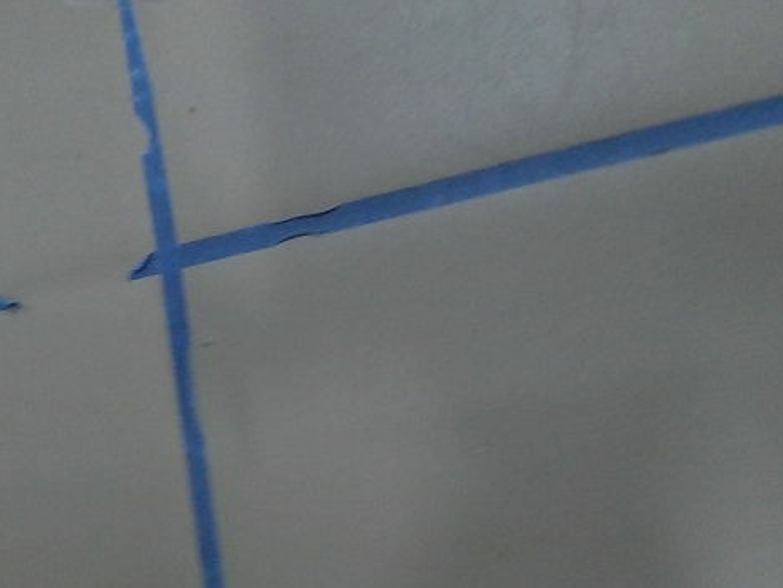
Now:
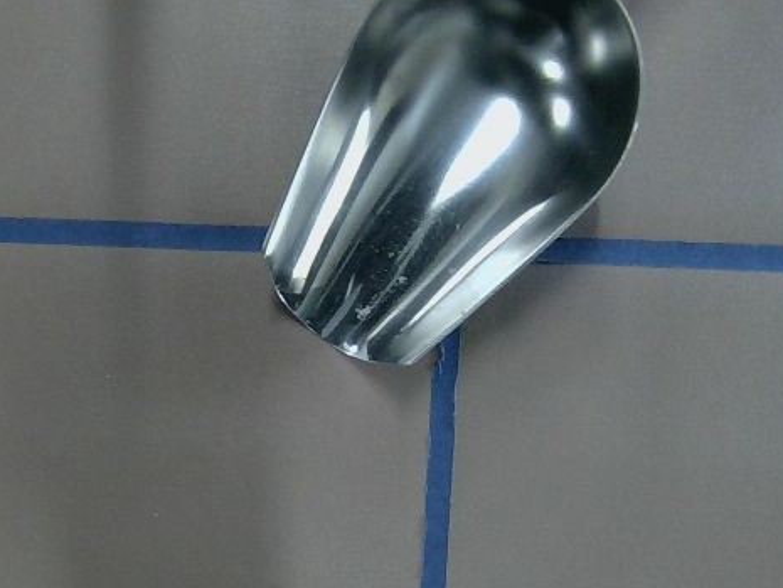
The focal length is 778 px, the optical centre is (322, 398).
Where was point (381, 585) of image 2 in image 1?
out of view
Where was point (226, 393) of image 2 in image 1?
out of view
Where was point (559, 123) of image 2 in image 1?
out of view
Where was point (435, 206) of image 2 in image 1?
out of view
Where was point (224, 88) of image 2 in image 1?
out of view
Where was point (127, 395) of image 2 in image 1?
out of view
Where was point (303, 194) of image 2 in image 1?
out of view
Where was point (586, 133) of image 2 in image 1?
out of view
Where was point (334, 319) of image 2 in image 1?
out of view
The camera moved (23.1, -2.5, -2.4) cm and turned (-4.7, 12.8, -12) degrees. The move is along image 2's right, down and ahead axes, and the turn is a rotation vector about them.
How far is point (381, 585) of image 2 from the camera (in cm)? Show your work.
In image 1: out of view, so can't triangulate
Depth by eye ≈ 31.3 cm
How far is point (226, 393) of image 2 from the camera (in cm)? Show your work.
In image 1: out of view, so can't triangulate
Depth by eye ≈ 31.0 cm
